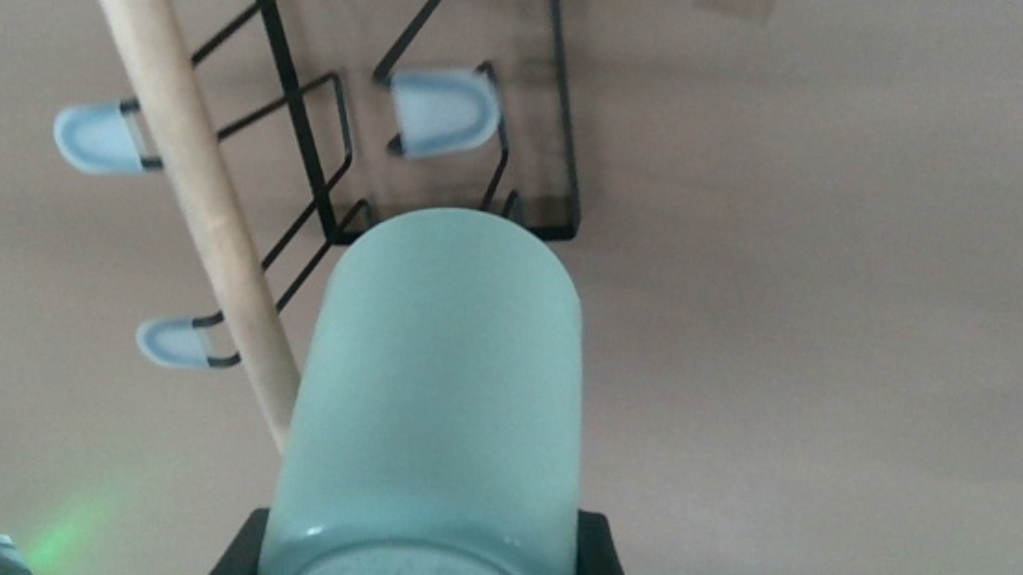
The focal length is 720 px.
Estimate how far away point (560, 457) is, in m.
0.143
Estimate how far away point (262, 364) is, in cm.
20.0
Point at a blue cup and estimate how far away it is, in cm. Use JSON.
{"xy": [416, 568], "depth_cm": 12.3}
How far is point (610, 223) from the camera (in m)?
0.347
